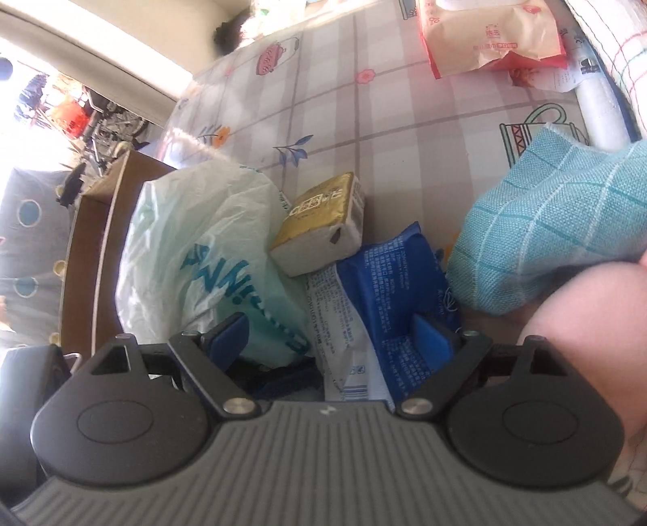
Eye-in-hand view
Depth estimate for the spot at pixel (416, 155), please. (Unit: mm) 222 millimeters
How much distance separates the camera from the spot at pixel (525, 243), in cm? 12 centimeters
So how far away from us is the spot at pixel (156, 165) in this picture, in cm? 29 centimeters
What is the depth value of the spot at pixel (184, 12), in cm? 118 centimeters
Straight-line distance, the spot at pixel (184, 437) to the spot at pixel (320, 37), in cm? 42 centimeters
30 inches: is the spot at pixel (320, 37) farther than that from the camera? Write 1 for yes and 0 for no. 0
